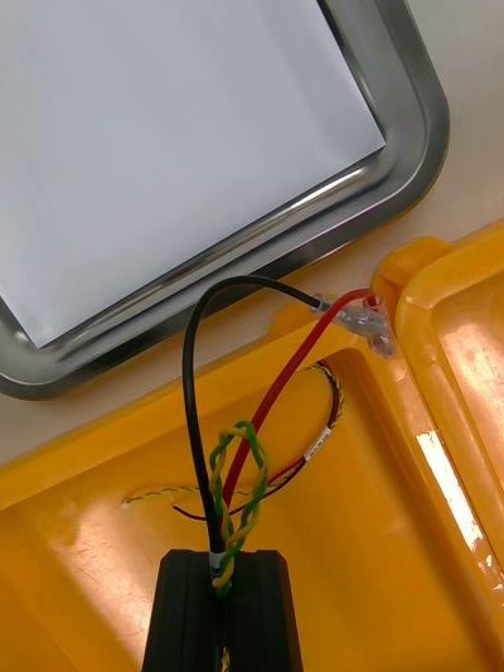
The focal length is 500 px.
(1) Checking: how far is the spot at [153, 285] from my camera right now?
A. 10 inches
B. 5 inches
Solution: A
(2) I want to know how far the spot at [358, 415] is from the camera.
A. 20 inches
B. 11 inches
Solution: B
(3) How far is the spot at [303, 293] from where the picture was taken?
A. 6 inches
B. 16 inches
C. 10 inches
D. 24 inches
Solution: C
(4) What depth would a depth sensor at the camera report for the spot at [151, 361]?
A. 6 inches
B. 11 inches
C. 4 inches
Solution: B
(5) How far off is the spot at [151, 361] from the spot at [432, 165]?
A. 13 inches
B. 7 inches
Solution: B
(6) Determine whether the spot at [15, 631] or the spot at [432, 165] is closer to the camera.
A. the spot at [432, 165]
B. the spot at [15, 631]
Solution: A
(7) distance from camera to the spot at [95, 436]?
A. 9 inches
B. 6 inches
Solution: A
